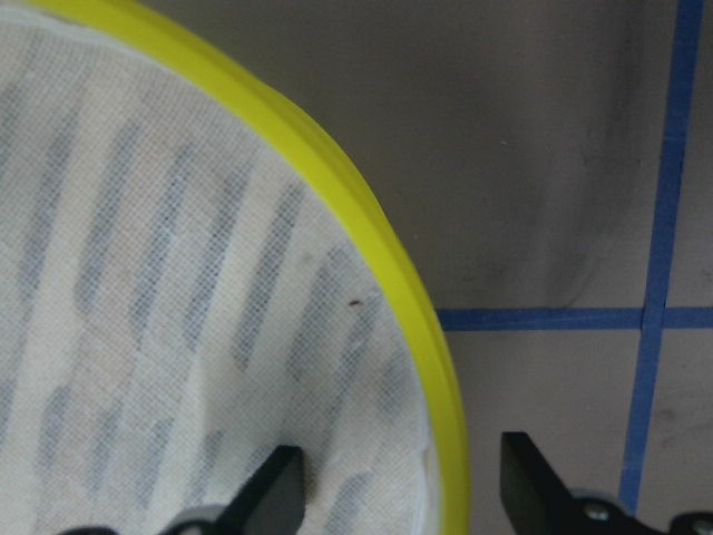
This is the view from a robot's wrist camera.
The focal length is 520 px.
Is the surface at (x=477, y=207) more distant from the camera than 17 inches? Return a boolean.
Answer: false
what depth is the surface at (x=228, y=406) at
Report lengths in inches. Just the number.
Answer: 5.7
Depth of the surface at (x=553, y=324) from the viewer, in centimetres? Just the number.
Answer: 22.3
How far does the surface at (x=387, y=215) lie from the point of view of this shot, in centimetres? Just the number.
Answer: 21.0
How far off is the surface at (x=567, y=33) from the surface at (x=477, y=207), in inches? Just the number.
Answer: 2.9
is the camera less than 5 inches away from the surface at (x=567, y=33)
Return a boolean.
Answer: false
